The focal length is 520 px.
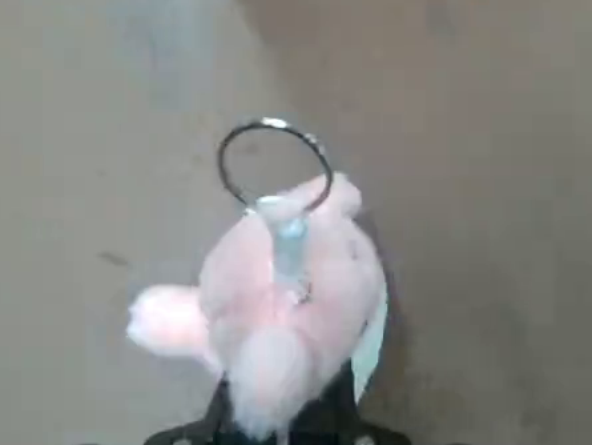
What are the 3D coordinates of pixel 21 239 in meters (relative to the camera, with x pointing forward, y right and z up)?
(0.326, -0.169, -0.010)

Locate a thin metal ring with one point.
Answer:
(273,165)

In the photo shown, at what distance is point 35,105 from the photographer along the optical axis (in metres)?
0.34

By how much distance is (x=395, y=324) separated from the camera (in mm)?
304

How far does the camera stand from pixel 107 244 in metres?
0.32

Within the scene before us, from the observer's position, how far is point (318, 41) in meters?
0.34

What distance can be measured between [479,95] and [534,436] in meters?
0.21

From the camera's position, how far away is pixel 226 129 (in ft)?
1.09

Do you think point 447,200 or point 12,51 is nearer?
point 447,200

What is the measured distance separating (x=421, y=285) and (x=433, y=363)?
4.6 centimetres

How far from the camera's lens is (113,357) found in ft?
1.01

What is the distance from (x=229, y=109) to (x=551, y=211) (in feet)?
0.70

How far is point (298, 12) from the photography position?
13.65 inches

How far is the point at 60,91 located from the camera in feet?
1.13

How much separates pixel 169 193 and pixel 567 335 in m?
0.26

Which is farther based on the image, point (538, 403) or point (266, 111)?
point (266, 111)

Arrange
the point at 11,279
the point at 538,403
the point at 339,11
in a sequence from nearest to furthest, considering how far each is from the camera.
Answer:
the point at 538,403, the point at 11,279, the point at 339,11

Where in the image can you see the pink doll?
(278, 309)

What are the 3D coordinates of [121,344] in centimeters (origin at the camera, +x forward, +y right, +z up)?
(31.0, -10.3, -7.2)
